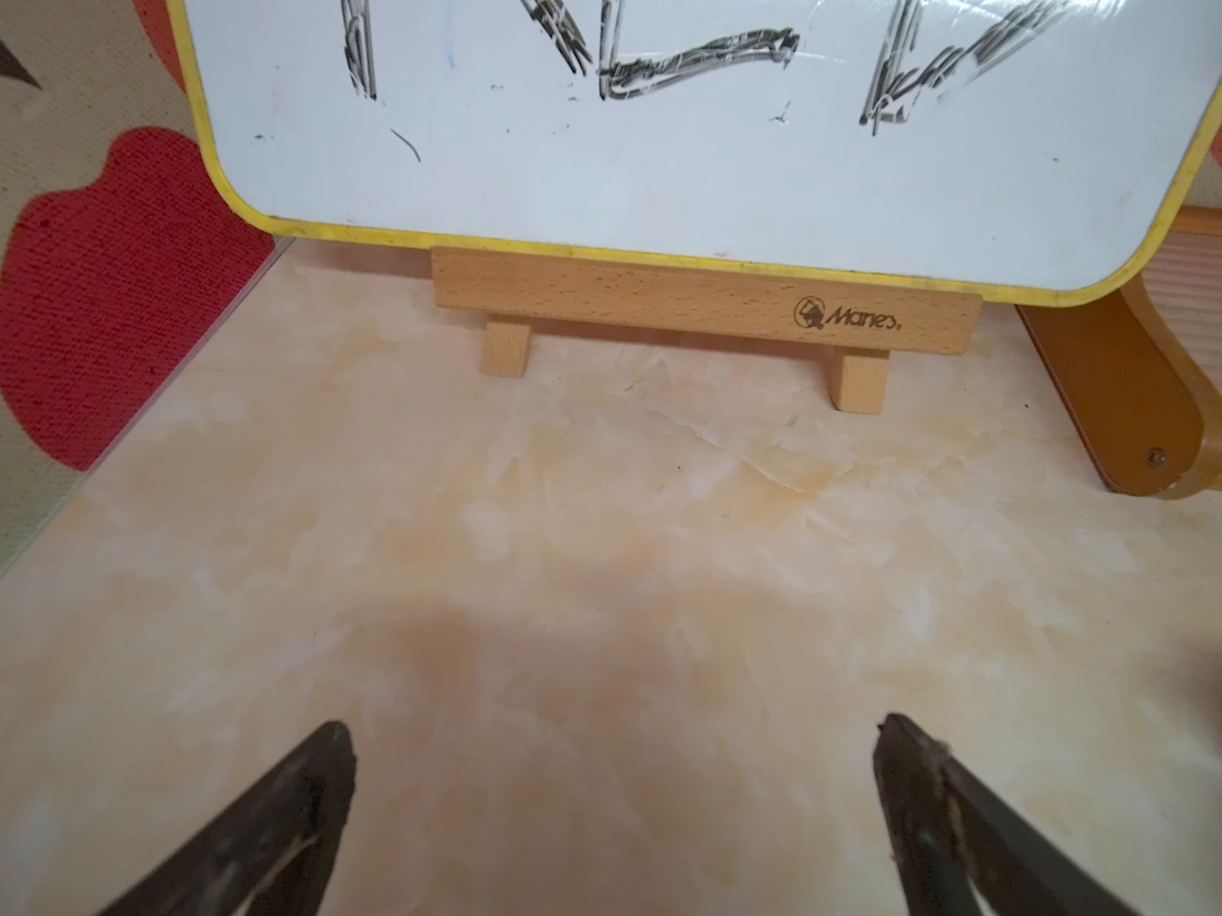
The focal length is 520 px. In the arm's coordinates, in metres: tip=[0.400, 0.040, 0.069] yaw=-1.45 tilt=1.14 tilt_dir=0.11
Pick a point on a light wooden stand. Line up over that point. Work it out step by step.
Light wooden stand: at (872, 320)
Going straight down, the gripper lands at: (599, 791)
Error right in the image: about 0.094 m
Error up in the image: about 0.126 m
Image right, in the arm's axes = (cos(yaw), sin(yaw)) = (cos(-1.45), sin(-1.45)) = (0.121, -0.993)
Image up, in the arm's axes = (-sin(yaw), cos(yaw)) = (0.993, 0.121)
Move = error right * image right + error up * image up = 0.094 * (0.121, -0.993) + 0.126 * (0.993, 0.121) = (0.136, -0.078) m
New position = tip + move = (0.400, 0.040) + (0.136, -0.078) = (0.536, -0.038) m
Distance to move = sqrt(0.136^2 + (-0.078)^2) = 0.157 m
Lined up before the move (within 0.02 m)? 0.157 >= 0.02, so no
